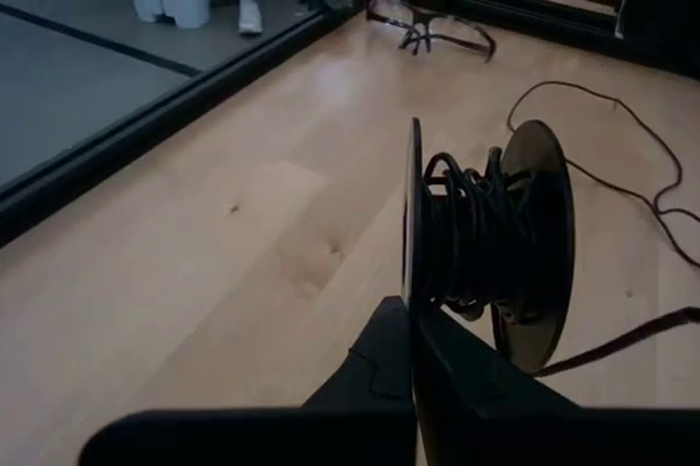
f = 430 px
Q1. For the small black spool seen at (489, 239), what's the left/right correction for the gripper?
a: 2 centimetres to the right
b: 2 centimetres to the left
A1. a

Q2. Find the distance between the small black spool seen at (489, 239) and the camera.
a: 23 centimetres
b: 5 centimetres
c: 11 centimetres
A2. c

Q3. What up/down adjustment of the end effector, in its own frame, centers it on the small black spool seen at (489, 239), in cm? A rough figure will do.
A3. 2 centimetres up

